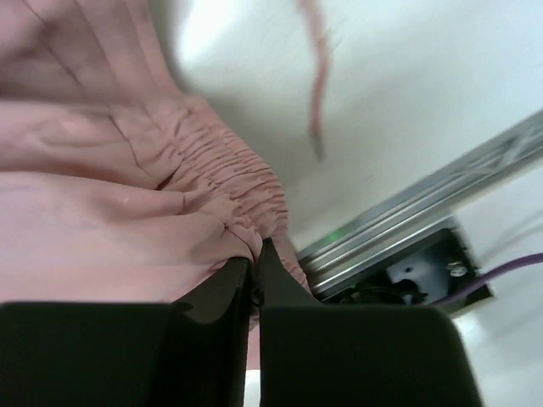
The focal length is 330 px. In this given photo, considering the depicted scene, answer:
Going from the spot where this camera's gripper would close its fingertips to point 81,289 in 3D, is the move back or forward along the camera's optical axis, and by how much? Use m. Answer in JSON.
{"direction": "forward", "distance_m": 0.033}

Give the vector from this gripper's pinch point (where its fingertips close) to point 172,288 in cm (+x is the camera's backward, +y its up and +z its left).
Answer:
(-0.6, -2.1, 4.0)

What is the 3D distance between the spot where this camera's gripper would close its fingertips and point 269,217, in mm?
14

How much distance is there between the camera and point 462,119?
23.3 cm

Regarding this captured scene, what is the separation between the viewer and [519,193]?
0.863 ft

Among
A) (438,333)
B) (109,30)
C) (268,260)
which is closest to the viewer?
(438,333)

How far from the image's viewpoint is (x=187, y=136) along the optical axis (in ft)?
0.58

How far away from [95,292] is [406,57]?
233 mm

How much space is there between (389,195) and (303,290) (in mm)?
197

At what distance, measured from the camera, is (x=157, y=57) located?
195mm

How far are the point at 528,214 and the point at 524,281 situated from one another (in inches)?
3.23

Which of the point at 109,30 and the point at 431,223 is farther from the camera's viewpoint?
the point at 431,223

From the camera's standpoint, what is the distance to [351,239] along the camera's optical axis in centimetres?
28.9

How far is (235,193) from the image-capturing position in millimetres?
158

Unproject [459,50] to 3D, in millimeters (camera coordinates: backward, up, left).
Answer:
(-209, 101, -120)

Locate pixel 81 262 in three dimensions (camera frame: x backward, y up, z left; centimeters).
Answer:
(-17.2, -2.8, 9.9)

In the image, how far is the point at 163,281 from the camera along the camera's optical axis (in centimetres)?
15.6

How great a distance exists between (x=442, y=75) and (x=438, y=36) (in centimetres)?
2.5

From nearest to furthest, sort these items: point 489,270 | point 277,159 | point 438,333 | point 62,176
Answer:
point 438,333 → point 62,176 → point 277,159 → point 489,270

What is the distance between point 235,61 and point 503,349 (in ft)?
1.36

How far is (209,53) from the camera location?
20.4 cm

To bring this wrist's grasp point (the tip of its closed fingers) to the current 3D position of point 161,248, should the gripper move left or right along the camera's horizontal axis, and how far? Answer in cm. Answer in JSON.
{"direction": "left", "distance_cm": 4.3}

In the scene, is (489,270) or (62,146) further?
(489,270)

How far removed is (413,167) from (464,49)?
0.08 meters

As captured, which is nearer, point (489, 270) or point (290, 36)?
point (290, 36)

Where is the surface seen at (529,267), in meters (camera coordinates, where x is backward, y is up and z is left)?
(-0.305, -0.055, -0.239)

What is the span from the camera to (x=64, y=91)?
191 mm
